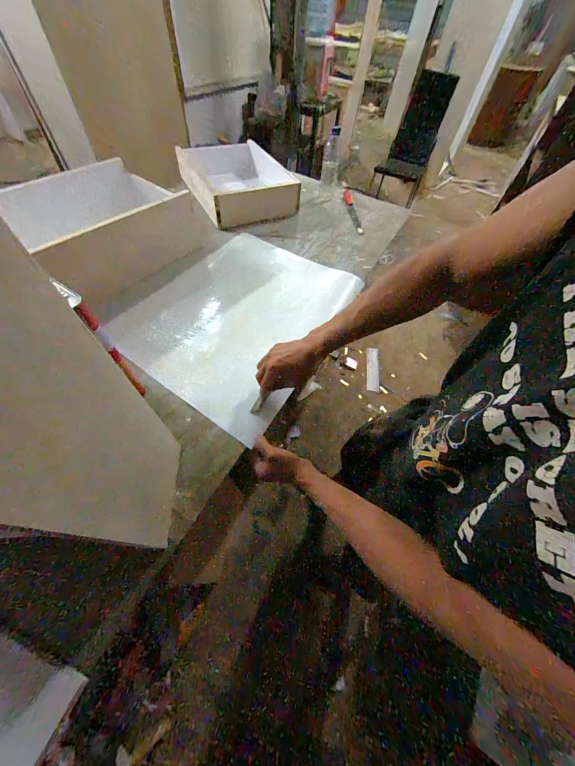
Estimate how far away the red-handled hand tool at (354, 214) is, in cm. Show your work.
Edges: (344, 188), (360, 235)
Physical span across the line of sight ≈ 19.8 cm
Apparent span = √((360 − 344)² + (235 − 188)²) = 50 px
Focal length ≈ 270 px
Distance from the camera = focal length × physical span / apparent span = 270 × 19.8 / 50 = 106.9 cm
